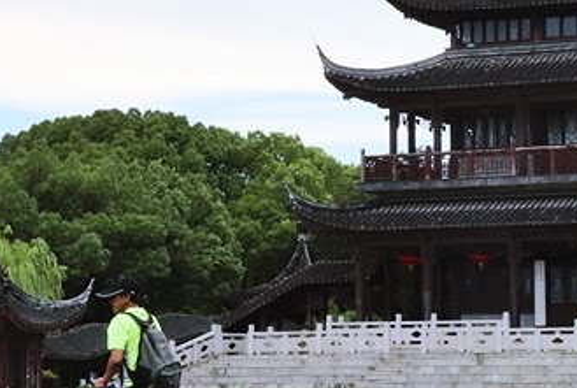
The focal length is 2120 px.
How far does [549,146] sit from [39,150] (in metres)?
15.3

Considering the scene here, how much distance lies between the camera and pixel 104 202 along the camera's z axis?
52.3 m

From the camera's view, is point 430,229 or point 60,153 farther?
point 60,153

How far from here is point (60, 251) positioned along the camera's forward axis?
1968 inches

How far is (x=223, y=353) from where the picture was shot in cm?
3879

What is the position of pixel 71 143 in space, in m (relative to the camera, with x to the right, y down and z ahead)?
(-6.24, -1.46, 60.64)

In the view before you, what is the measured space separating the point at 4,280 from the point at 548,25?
547 inches

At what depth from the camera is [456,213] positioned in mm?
43901

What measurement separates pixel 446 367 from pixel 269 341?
3489 millimetres

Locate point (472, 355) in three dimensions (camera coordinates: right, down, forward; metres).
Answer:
(3.17, 2.78, 36.89)

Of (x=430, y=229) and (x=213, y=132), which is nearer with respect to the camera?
(x=430, y=229)

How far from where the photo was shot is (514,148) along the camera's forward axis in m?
44.2

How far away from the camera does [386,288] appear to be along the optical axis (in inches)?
1816

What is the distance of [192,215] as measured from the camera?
55.2m

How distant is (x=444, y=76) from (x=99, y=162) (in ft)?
42.3

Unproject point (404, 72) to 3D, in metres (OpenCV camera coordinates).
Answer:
(2.47, -2.59, 45.49)

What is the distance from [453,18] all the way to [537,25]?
1.92 meters

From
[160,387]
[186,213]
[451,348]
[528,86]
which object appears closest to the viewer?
[160,387]

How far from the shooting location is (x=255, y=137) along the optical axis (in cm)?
6400

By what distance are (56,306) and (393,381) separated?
6427 mm

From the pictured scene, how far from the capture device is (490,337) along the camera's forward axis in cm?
3713

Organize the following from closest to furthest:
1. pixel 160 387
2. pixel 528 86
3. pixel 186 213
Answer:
1. pixel 160 387
2. pixel 528 86
3. pixel 186 213
